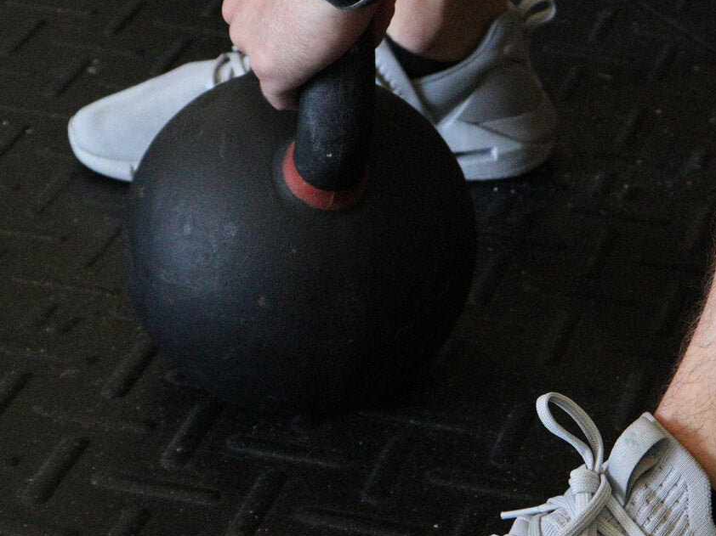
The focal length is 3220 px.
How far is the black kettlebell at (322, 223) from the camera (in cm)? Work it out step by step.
Endpoints: (360, 38), (358, 404)
Real size ≈ 18.7 cm
Size in the image = √((360 − 358)² + (404 − 38)²) = 366 px
Depth = focal length × real size ÷ size in the image = 3220 × 18.7 ÷ 366 = 164.5 cm
